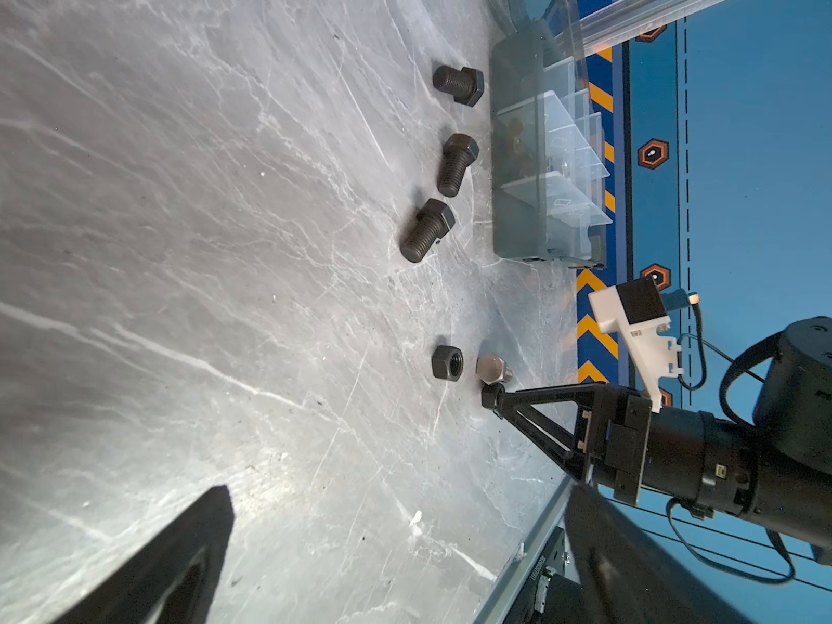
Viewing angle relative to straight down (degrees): 53°
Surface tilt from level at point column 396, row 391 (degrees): 0°
